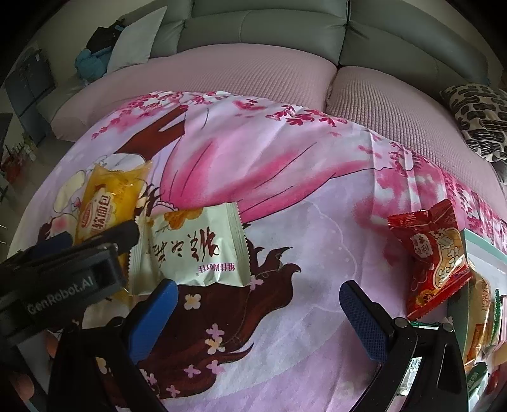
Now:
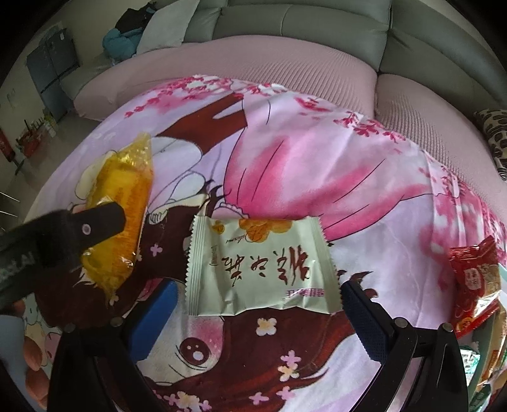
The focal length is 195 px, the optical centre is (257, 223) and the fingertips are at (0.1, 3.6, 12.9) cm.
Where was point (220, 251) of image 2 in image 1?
[151, 241]
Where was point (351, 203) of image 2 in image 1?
[273, 186]
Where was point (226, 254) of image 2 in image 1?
[155, 242]
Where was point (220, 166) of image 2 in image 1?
[158, 172]
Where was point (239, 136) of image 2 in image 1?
[176, 143]
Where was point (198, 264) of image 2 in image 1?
[138, 254]
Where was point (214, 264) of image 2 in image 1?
[149, 252]
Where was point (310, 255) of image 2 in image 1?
[218, 235]
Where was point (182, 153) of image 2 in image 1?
[130, 165]
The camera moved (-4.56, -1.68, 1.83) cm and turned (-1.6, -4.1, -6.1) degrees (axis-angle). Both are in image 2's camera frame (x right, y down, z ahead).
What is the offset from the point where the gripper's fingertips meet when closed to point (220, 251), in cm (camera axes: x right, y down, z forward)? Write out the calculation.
Match in image 1: (151, 241)
Lens distortion: too large to triangulate
Depth by eye ≈ 11.3 cm
Right of the camera = (x - centre x) * depth / focal length = (220 - 257) * 11.3 / 195 = -2.1 cm
Down from the camera = (y - centre y) * depth / focal length = (251 - 223) * 11.3 / 195 = 1.6 cm
From the fingertips = (right, down, depth) - fingertips = (-2.1, 1.6, 11.3) - (0.1, 3.6, 12.9) = (-2.2, -2.0, -1.6) cm
Between the fingers? no
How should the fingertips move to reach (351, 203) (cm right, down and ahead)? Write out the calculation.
Match in image 1: (273, 186)
Lens distortion: too large to triangulate
Depth by eye ≈ 13.8 cm
Right of the camera ≈ 7.3 cm
Down from the camera ≈ -1.6 cm
From the fingertips = (right, down, depth) - fingertips = (7.3, -1.6, 13.8) - (0.1, 3.6, 12.9) = (7.2, -5.2, 0.9) cm
Between the fingers? no
